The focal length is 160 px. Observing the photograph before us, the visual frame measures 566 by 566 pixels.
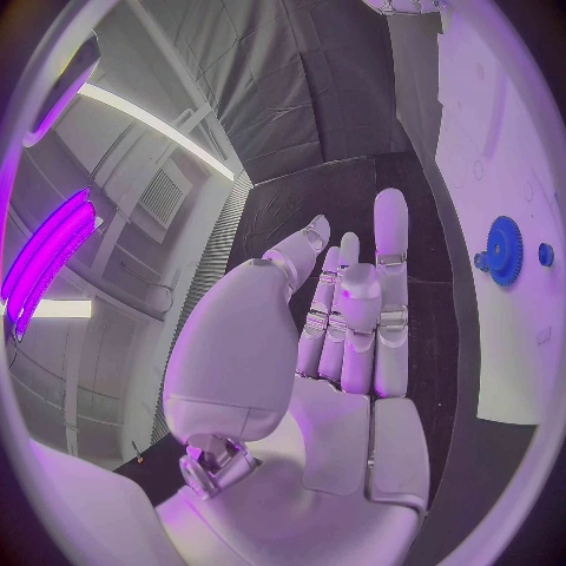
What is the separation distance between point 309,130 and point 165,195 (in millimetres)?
1719

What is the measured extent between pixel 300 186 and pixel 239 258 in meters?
0.649

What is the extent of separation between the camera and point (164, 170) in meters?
1.418

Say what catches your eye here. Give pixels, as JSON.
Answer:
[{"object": "blue gear", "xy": [505, 250]}]

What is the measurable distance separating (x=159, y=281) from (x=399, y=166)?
2.390 metres

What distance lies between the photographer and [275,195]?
50.35 inches

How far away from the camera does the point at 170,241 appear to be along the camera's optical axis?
1.637 metres

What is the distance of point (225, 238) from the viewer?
136.6 centimetres

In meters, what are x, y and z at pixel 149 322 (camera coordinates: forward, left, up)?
(1.306, 1.430, -0.319)

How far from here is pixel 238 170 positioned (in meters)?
1.900

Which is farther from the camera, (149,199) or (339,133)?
(149,199)

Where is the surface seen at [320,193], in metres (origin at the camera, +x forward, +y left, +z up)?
(1.045, -0.242, 0.509)

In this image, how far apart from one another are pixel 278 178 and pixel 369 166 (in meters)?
0.795

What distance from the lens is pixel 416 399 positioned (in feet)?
1.502

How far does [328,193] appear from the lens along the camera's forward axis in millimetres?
1012

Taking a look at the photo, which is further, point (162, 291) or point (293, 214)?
point (162, 291)

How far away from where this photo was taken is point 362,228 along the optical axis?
811mm

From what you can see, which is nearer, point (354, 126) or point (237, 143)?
point (354, 126)
